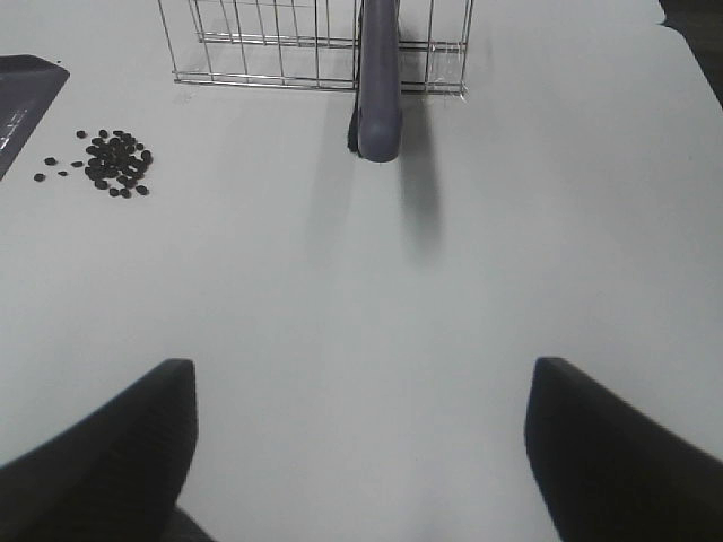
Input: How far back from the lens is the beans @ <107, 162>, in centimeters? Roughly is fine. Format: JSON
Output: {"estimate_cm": 51}
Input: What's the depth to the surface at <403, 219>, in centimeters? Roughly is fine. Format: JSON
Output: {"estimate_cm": 47}
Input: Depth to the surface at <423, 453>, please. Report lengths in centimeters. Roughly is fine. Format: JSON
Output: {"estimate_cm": 35}
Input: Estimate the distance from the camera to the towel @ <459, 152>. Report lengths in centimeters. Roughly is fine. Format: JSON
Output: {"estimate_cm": null}
